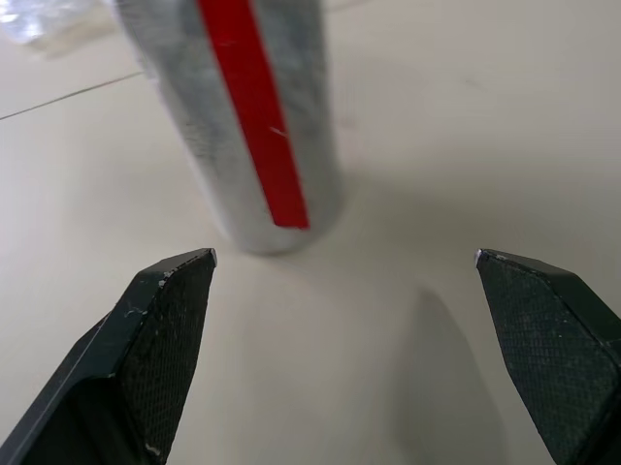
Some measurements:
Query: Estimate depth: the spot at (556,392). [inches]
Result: 2.7 in
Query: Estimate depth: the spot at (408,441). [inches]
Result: 3.6 in
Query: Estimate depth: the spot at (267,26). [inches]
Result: 3.3 in
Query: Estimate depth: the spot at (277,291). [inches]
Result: 4.8 in
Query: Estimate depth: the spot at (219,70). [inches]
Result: 3.4 in
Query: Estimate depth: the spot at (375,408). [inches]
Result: 3.8 in
